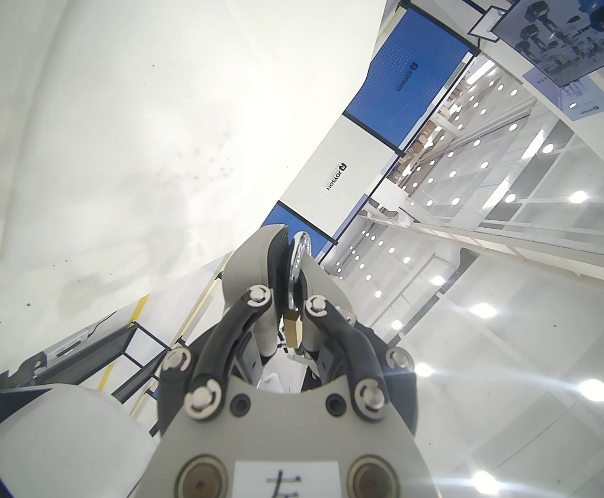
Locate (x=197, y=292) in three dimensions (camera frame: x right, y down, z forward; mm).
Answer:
(-1505, 675, 3509)

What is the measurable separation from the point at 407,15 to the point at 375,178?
1.950 metres

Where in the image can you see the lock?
(294, 329)

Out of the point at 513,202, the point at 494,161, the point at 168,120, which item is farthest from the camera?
the point at 494,161

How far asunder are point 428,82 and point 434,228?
7.684 meters

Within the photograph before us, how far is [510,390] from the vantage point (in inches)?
225.61

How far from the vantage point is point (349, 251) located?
1209.1 cm

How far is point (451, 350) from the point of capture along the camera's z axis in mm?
7549

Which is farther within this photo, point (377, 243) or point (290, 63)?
point (377, 243)

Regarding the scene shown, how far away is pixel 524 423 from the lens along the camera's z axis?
512.3 cm

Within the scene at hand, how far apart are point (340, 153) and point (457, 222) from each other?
26.866ft

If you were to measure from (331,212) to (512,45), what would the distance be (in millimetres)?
2389

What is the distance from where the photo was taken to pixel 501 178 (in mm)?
7795

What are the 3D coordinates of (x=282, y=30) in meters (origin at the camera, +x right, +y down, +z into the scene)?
(-0.010, -0.200, 0.195)

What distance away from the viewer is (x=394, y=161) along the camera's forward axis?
288.2 centimetres

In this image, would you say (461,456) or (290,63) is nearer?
(290,63)

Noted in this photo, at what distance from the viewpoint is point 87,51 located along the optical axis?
9.3 cm

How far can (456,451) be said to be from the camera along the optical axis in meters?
6.059
